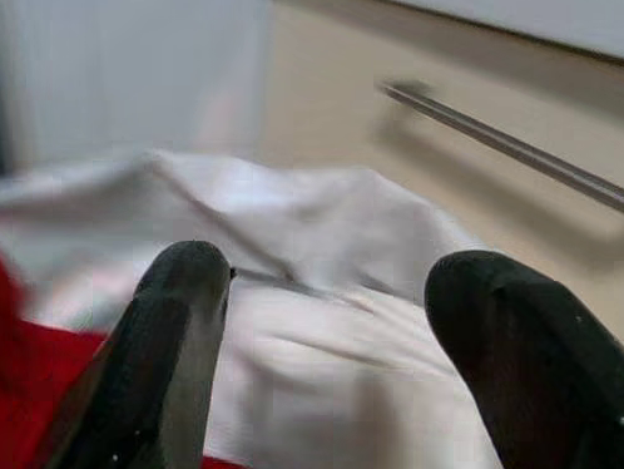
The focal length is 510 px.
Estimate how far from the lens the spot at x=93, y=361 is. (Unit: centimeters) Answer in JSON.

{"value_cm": 6.4}

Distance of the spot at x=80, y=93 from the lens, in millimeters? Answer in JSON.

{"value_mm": 465}

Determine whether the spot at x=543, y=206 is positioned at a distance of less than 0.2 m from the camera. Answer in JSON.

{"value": false}

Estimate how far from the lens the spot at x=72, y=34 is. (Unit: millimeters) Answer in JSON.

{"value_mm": 438}

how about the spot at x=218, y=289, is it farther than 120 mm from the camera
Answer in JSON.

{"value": false}

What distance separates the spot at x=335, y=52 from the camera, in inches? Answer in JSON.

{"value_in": 16.2}

